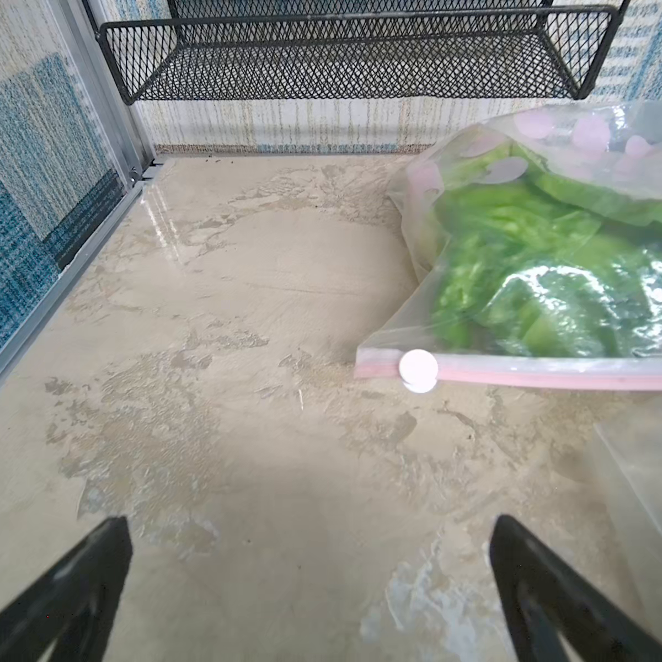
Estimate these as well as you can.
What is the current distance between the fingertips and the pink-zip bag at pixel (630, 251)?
About 15.4 centimetres.

